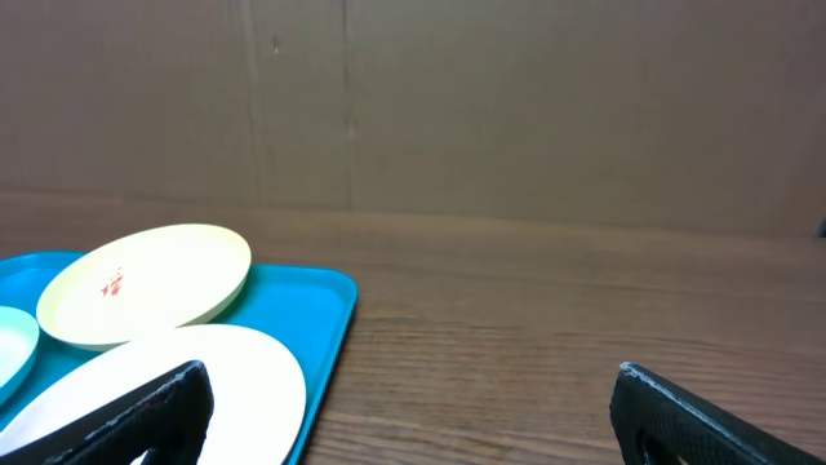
The forward offset of the white plate near (159, 279) from the gripper's fingertips along the tool axis is 31 centimeters.
The distance from the fingertips to the tray near (293, 302) is 35 centimeters.
Measured sideways from the fingers, the position of the white plate near (159, 279) is 27 centimeters to the left.
